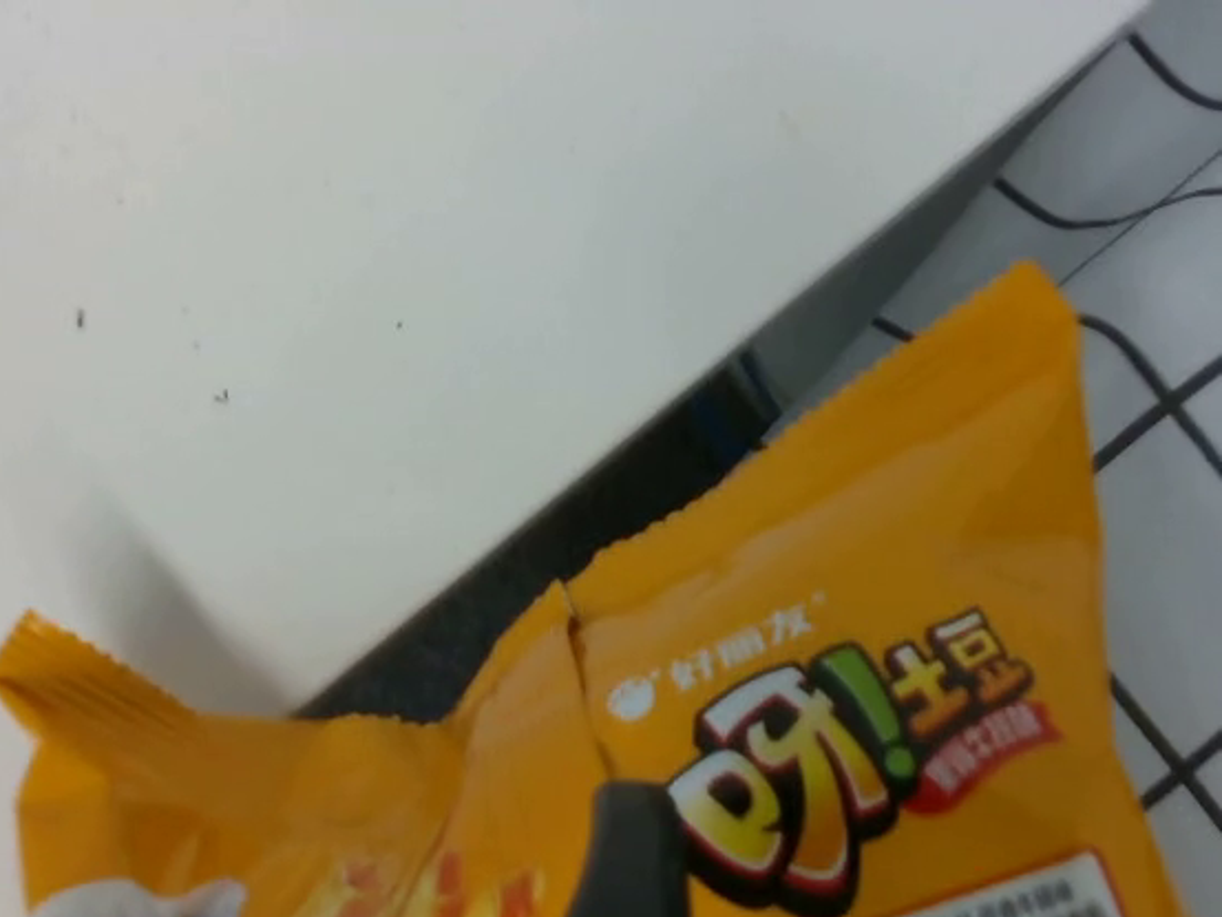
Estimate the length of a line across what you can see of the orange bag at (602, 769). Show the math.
Physical size ≈ 14.0 cm
Opposite edges: (26, 891), (1103, 665)
Size in the image = √((1103 − 26)² + (891 − 665)²) = 1100 px
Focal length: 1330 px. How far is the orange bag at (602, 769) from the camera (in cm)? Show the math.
Distance from the camera = focal length × physical size ÷ size in the image = 1330 × 14.0 ÷ 1100 = 16.9 cm
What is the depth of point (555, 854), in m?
0.161
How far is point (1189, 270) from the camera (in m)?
0.248
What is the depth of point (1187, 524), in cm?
24.0
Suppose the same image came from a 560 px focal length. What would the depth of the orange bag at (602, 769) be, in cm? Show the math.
Distance from the camera = focal length × physical size ÷ size in the image = 560 × 14.0 ÷ 1100 = 7.1 cm
